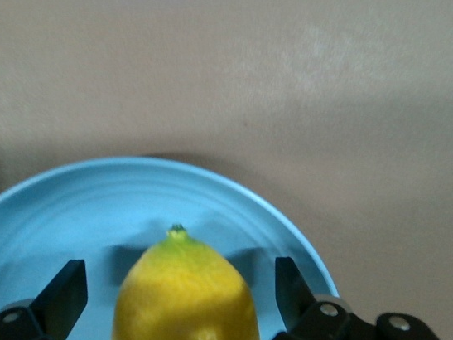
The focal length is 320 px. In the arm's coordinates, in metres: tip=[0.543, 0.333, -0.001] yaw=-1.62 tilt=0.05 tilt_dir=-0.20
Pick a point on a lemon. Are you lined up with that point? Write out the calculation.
Lemon: at (185, 289)
Where the gripper would land: (182, 262)
Error right in the picture ~ 0.005 m
Error up in the picture ~ 0.010 m (as if seen from straight overhead; perspective puts the point's pixel below the landing spot)
Picture right, in the arm's axes = (cos(yaw), sin(yaw)) = (cos(-1.62), sin(-1.62)) = (-0.049, -0.999)
Picture up, in the arm's axes = (-sin(yaw), cos(yaw)) = (0.999, -0.049)
Move = error right * picture right + error up * picture up = 0.005 * (-0.049, -0.999) + 0.010 * (0.999, -0.049) = (0.010, -0.005) m
Goal = tip + move = (0.543, 0.333) + (0.010, -0.005) = (0.553, 0.328) m
Distance to move = sqrt(0.010**2 + (-0.005)**2) = 0.011 m
Lined up (within 0.02 m)? 0.011 < 0.02, so yes
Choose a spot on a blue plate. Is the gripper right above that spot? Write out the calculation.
Blue plate: at (36, 228)
Where the gripper would land: (182, 262)
Error right in the picture ~ -0.068 m
Error up in the picture ~ 0.022 m
Picture right, in the arm's axes = (cos(yaw), sin(yaw)) = (cos(-1.62), sin(-1.62)) = (-0.049, -0.999)
Picture up, in the arm's axes = (-sin(yaw), cos(yaw)) = (0.999, -0.049)
Move = error right * picture right + error up * picture up = -0.068 * (-0.049, -0.999) + 0.022 * (0.999, -0.049) = (0.025, 0.067) m
Goal = tip + move = (0.543, 0.333) + (0.025, 0.067) = (0.568, 0.400) m
Distance to move = sqrt(0.025**2 + 0.067**2) = 0.072 m
Lined up (within 0.02 m)? 0.072 >= 0.02, so no
